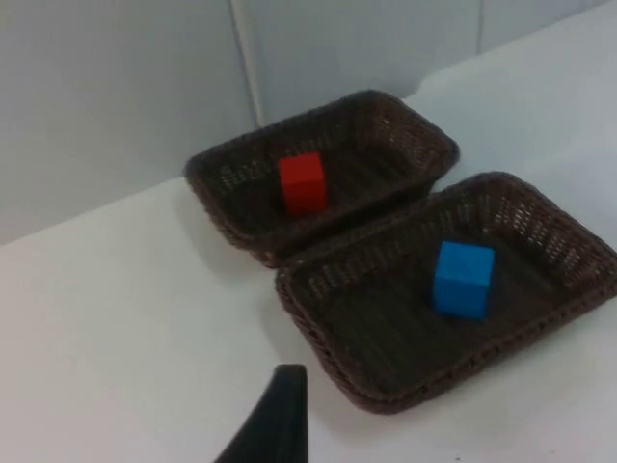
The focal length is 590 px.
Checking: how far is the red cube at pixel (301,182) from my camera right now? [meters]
0.665

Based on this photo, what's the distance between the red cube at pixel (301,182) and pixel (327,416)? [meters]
0.261

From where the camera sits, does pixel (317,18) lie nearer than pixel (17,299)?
No

